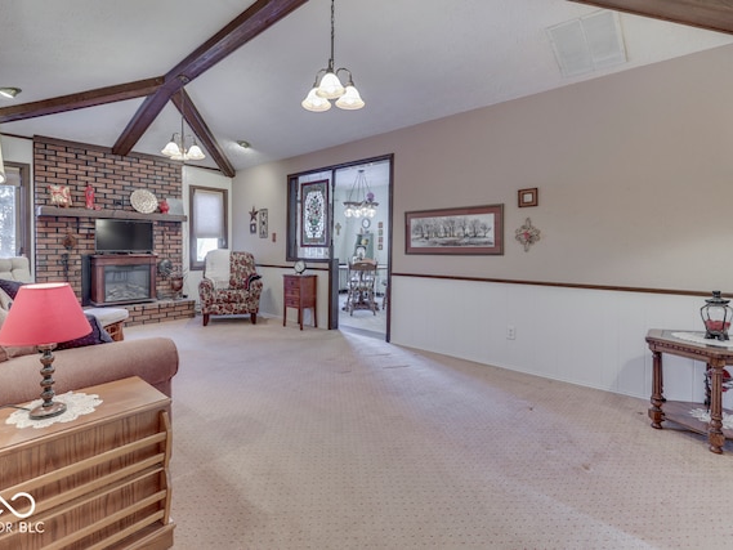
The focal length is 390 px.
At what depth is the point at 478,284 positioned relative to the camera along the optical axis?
13.1ft

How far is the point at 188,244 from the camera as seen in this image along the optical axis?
21.8 feet

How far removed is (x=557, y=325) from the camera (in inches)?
138

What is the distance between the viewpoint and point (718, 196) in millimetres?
2776

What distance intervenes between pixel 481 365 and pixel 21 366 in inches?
137

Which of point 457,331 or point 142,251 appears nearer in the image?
point 457,331

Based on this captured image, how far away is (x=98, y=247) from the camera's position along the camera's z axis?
5478mm

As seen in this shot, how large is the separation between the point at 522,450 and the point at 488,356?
1719 millimetres

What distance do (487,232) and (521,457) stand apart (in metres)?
2.29

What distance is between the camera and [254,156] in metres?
6.29

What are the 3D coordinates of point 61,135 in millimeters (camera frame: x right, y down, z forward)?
(-4083, -1862, 5193)

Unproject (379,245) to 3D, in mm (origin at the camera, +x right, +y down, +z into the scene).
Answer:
(332, -755, 9973)

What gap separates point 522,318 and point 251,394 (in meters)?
2.50

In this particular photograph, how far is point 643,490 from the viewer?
1883mm

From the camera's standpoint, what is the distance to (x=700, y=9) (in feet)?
7.28

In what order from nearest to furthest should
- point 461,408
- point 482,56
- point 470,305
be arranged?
point 461,408 < point 482,56 < point 470,305

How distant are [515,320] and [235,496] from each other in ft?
9.41

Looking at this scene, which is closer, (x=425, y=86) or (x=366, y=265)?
(x=425, y=86)

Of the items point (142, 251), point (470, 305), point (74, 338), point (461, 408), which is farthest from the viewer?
point (142, 251)

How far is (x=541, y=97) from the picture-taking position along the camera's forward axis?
3.53m

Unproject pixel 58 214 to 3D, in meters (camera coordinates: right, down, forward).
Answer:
(-4.00, -0.79, 5.04)

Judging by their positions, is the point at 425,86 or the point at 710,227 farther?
the point at 425,86

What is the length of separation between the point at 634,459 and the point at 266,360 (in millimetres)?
3057
